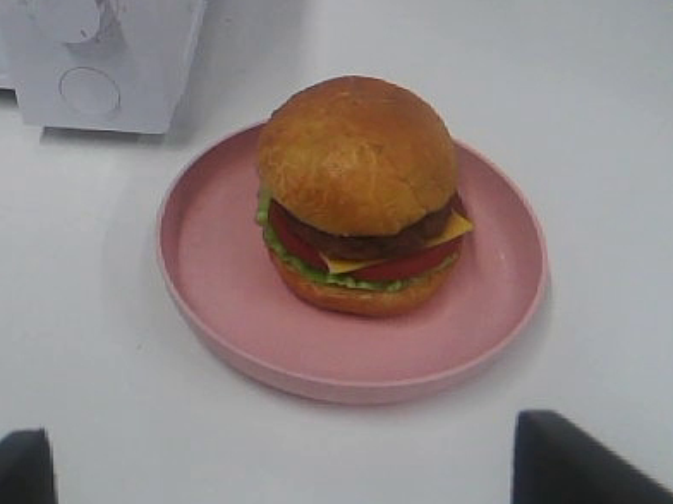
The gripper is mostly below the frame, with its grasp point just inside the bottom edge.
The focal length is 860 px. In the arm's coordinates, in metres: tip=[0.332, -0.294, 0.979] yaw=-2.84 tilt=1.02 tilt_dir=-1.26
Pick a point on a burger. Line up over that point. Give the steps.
Burger: at (357, 192)
Where the gripper would land: below the picture
Gap right in the picture: about 0.045 m
Gap up in the picture: about 0.221 m
Picture right, in the arm's axes = (cos(yaw), sin(yaw)) = (cos(-2.84), sin(-2.84)) = (-0.955, -0.297)
Picture up, in the arm's axes = (-sin(yaw), cos(yaw)) = (0.297, -0.955)
Move = gap right * picture right + gap up * picture up = 0.045 * (-0.955, -0.297) + 0.221 * (0.297, -0.955) = (0.023, -0.224) m
Goal = tip + move = (0.332, -0.294) + (0.023, -0.224) = (0.355, -0.518) m
Length of the move = sqrt(0.023^2 + (-0.224)^2) = 0.225 m
Lined up to begin with (within 0.02 m)? 0.225 >= 0.02, so no
